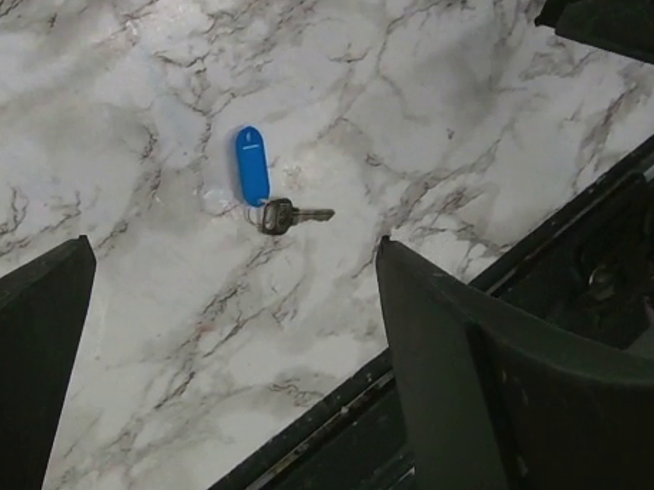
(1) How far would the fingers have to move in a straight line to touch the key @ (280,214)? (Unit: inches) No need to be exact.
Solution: ~8 inches
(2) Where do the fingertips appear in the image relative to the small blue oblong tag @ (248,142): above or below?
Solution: below
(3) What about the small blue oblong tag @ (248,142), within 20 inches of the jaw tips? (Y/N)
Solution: Y
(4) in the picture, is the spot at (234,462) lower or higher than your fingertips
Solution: lower
